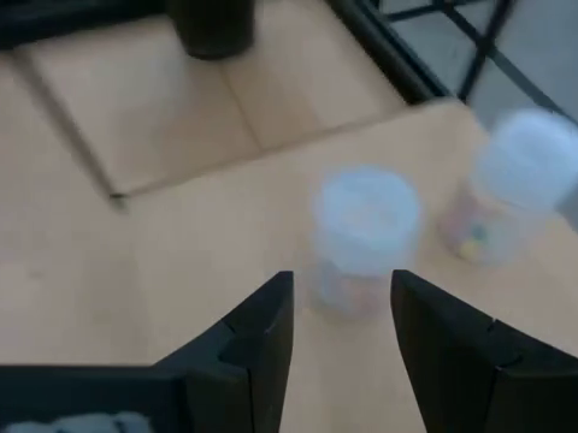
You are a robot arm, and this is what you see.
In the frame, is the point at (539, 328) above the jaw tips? No.
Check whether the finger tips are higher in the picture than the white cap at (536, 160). No.
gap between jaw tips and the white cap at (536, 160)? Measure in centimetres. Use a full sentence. The Euclidean distance from the gripper fingertips to the white cap at (536, 160) is 8.0 cm.
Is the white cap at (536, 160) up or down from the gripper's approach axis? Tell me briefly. Move up.
